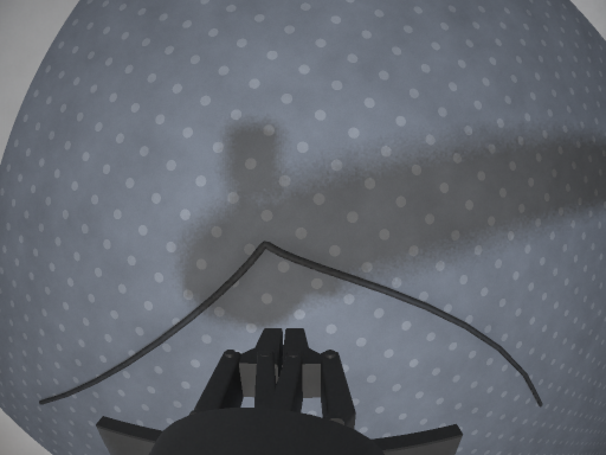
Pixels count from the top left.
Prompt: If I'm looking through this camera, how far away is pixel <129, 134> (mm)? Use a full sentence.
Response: The distance from the camera to pixel <129, 134> comes out to 203 millimeters.

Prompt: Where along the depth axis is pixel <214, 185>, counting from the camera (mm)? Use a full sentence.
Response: Pixel <214, 185> has a depth from the camera of 209 millimeters.

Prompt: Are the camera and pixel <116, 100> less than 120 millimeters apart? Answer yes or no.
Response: no

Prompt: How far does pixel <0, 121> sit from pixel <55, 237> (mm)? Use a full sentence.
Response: A string stretched from pixel <55, 237> to pixel <0, 121> would measure 269 millimeters.

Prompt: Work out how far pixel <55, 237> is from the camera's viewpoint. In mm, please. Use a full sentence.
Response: The image puts pixel <55, 237> at a depth of 207 millimeters.

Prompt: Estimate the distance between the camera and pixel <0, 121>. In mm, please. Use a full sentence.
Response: Pixel <0, 121> sits 250 millimeters from the camera.

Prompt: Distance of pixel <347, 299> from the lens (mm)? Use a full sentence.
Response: By my estimate, pixel <347, 299> is 219 millimeters from the camera.

